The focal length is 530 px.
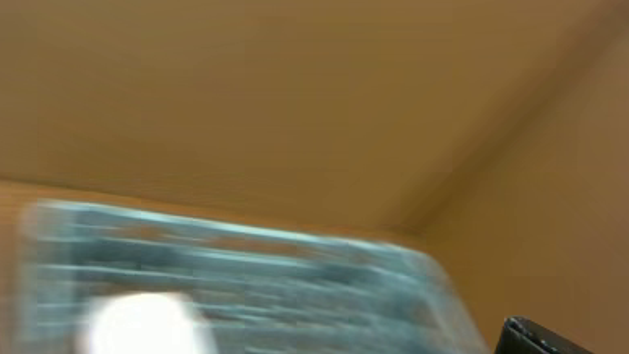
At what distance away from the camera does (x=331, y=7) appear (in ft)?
1.746

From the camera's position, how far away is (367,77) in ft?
2.061

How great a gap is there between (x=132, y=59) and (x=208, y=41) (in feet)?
0.254

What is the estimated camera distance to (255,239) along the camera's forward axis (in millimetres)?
592

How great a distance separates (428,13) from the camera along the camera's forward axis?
0.587 metres

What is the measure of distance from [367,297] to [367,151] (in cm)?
19.3

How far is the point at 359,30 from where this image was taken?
0.570 metres

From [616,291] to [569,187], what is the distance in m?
0.135

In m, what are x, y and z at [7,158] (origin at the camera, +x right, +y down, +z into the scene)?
(-0.332, -0.019, 0.528)

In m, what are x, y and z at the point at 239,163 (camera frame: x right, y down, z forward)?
(-0.097, -0.018, 0.664)

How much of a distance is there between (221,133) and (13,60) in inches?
9.54

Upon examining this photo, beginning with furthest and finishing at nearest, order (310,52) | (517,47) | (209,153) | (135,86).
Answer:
(517,47) > (209,153) > (310,52) > (135,86)

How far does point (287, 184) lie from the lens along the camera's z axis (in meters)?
0.731

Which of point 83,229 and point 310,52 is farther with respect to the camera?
point 310,52

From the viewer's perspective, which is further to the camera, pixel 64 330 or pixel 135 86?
pixel 135 86

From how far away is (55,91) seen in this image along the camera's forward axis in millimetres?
488

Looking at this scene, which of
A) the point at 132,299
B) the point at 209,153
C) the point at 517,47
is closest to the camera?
the point at 132,299

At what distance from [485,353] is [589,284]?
0.166m

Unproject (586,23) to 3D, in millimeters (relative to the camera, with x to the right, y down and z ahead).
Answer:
(331, -190, 688)

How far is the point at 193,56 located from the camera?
51.7 centimetres

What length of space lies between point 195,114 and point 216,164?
0.093 metres

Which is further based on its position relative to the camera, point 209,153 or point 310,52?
point 209,153

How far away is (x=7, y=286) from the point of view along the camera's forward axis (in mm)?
471
